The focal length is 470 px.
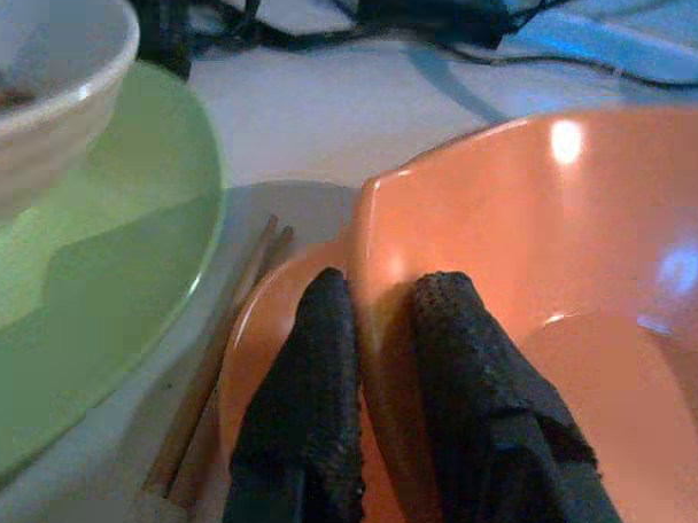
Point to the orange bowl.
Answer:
(574,250)

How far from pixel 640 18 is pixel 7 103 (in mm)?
499

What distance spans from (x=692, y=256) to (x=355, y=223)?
0.443ft

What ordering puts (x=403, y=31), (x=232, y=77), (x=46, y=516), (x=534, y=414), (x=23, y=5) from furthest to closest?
1. (x=403, y=31)
2. (x=232, y=77)
3. (x=23, y=5)
4. (x=46, y=516)
5. (x=534, y=414)

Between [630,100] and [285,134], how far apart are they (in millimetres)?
325

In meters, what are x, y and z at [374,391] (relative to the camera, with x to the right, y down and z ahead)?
(0.004, 0.022, 0.078)

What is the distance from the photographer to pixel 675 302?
0.165m

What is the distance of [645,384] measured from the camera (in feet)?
0.495

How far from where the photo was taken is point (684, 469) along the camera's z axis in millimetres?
132

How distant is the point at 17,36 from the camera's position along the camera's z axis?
178 millimetres

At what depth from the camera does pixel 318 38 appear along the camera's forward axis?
1.115ft

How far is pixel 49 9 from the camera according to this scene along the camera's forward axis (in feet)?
0.567

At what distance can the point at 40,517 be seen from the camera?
11.3 centimetres

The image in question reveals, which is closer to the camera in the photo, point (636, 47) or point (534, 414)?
point (534, 414)

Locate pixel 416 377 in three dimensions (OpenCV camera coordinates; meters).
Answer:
(0.012, 0.021, 0.082)

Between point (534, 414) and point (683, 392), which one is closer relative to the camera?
point (534, 414)

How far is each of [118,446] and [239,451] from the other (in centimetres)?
8.9

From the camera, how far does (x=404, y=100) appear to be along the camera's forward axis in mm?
322
